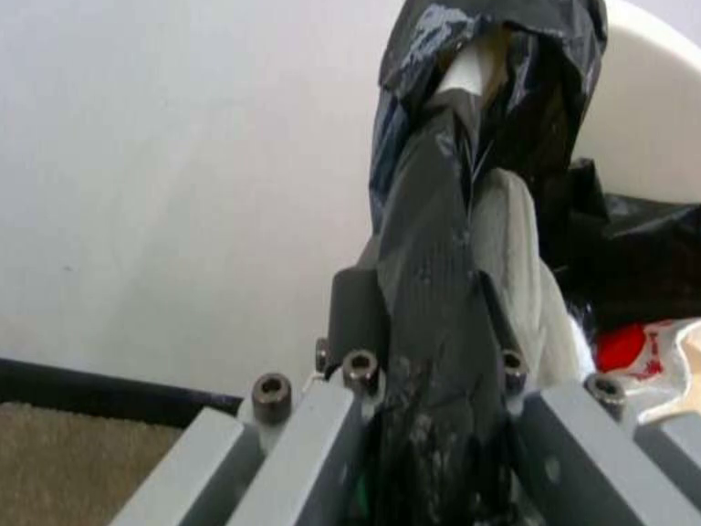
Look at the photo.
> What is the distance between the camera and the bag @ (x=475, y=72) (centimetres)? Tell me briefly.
Its depth is about 13.2 centimeters.
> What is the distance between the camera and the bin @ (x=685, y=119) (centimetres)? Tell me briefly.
Its depth is about 17.6 centimeters.
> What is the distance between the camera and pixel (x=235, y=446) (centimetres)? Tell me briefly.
Its depth is about 8.8 centimeters.
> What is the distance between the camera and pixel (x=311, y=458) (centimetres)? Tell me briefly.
Its depth is about 8.0 centimeters.
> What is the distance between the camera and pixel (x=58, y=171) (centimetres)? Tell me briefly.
Its depth is about 29.5 centimeters.
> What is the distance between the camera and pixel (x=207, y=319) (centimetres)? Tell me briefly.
Its depth is about 39.2 centimeters.
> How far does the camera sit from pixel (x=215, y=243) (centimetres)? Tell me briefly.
Around 34.2 centimeters.
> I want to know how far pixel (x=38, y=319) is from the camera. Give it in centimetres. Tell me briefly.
37.6 centimeters from the camera.
